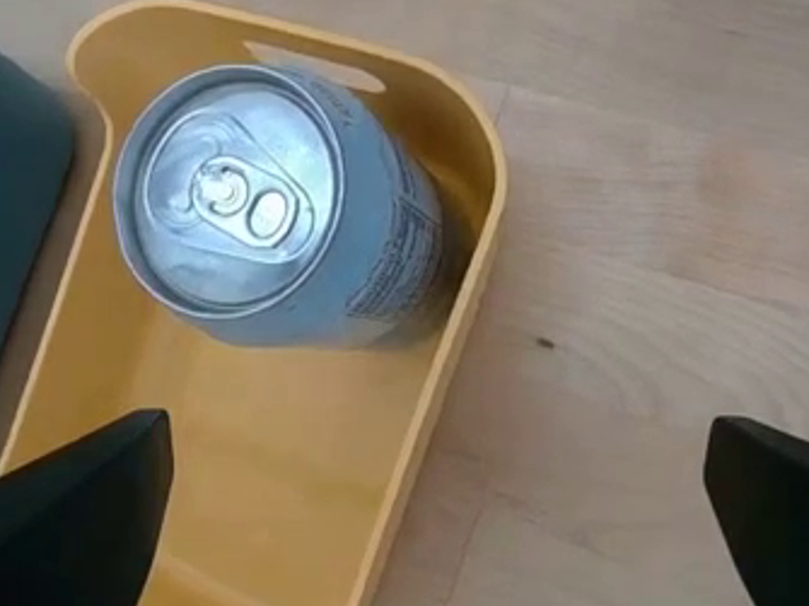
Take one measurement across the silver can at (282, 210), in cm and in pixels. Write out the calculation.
True size: about 5.9 cm
Edge pixels: (282, 68), (282, 344)
Size in pixels = 344 - 68 = 276 px
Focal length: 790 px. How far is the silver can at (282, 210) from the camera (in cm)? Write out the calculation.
Distance from the camera = focal length * true size / size in pixels = 790 * 5.9 / 276 = 16.9 cm
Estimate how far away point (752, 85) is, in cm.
25.2
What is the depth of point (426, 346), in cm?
27.4
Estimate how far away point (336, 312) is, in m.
0.17
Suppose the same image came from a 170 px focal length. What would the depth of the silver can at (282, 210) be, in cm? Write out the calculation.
Distance from the camera = focal length * true size / size in pixels = 170 * 5.9 / 276 = 3.6 cm
